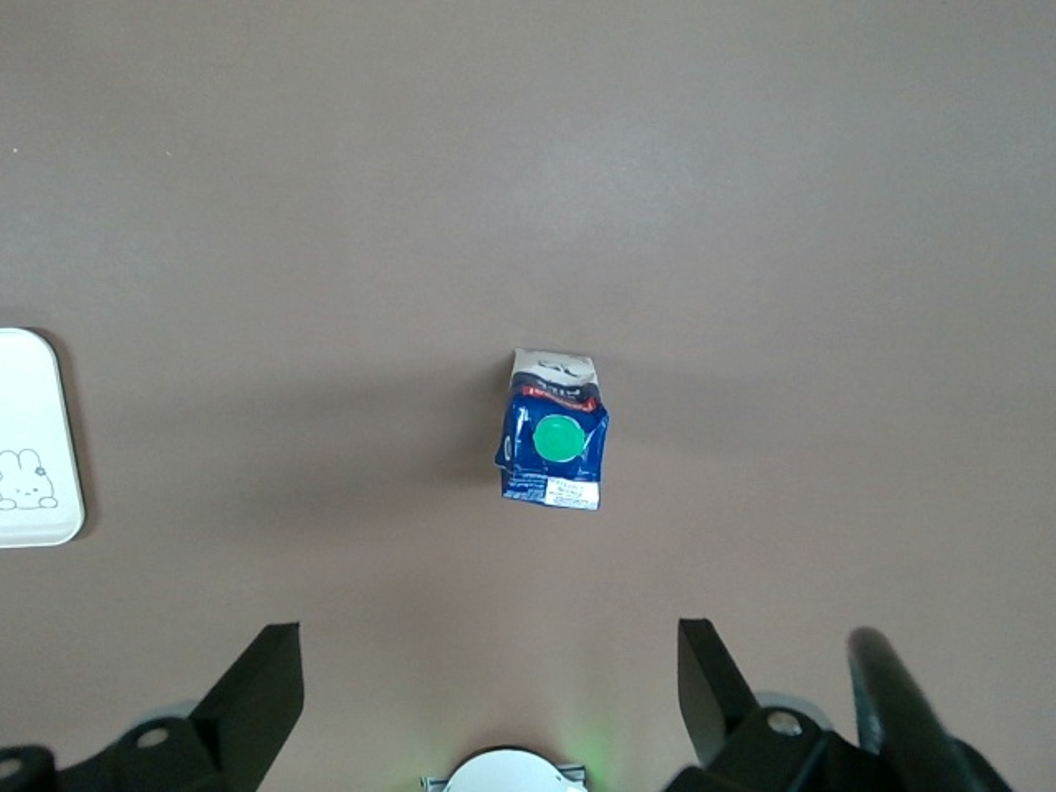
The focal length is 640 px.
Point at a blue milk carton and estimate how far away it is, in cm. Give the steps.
Location: (556, 436)
Edge pixels: (505, 424), (604, 435)
Size in pixels = √((604 - 505)² + (435 - 424)²) = 100 px
Actual size ≈ 7.0 cm
Distance from the camera = focal length × actual size / size in pixels = 640 × 7.0 / 100 = 44.8 cm
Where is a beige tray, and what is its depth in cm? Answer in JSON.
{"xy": [33, 436], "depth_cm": 62.7}
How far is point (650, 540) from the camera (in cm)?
67.6
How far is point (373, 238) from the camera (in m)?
0.60
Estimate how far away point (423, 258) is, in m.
0.61
